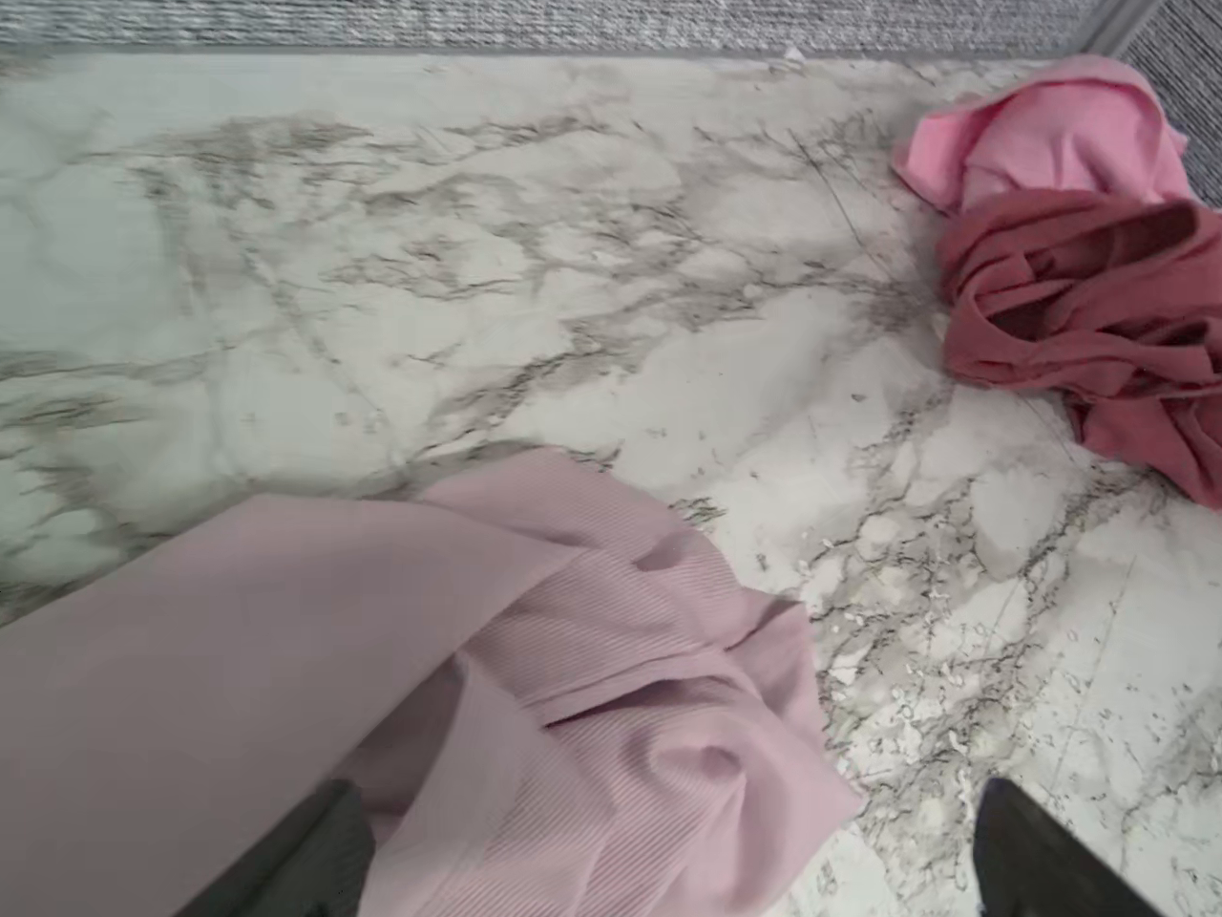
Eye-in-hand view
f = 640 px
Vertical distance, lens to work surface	26.2 cm.
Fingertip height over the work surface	15.8 cm.
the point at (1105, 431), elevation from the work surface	1.6 cm.
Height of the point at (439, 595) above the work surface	4.3 cm.
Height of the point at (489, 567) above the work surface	4.4 cm.
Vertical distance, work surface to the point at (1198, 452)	3.1 cm.
